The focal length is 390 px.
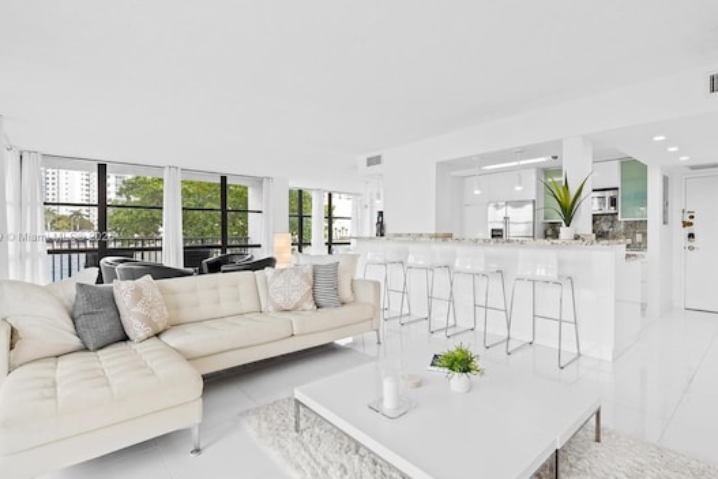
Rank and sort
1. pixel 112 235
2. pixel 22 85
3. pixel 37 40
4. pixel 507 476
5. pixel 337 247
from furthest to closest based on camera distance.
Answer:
pixel 337 247
pixel 112 235
pixel 22 85
pixel 37 40
pixel 507 476

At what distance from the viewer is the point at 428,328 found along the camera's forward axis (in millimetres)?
4634

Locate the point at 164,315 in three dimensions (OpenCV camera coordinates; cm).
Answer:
(-139, 55, 289)

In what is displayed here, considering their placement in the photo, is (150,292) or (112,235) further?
(112,235)

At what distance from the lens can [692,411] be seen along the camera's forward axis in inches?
95.8

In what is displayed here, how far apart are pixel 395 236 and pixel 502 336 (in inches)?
76.6

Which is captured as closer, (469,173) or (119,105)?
(119,105)

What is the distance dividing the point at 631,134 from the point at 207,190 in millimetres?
8056

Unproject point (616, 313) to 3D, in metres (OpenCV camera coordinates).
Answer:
(2.44, 0.69, 3.63)

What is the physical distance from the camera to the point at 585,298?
3775mm

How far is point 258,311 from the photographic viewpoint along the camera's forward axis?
138 inches

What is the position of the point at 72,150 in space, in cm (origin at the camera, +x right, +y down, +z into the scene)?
(-461, -144, 657)

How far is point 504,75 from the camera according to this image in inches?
131

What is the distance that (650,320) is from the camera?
4954 mm

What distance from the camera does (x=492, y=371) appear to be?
235 centimetres

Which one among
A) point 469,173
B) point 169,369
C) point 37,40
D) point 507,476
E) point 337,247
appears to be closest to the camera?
point 507,476

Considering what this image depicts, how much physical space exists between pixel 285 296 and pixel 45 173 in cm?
632

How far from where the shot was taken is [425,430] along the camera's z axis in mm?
1699

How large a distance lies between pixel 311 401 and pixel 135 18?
255 cm

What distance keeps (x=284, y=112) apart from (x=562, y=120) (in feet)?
9.79

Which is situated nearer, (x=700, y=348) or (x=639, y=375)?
(x=639, y=375)

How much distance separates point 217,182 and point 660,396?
8.65m

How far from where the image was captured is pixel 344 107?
13.8ft
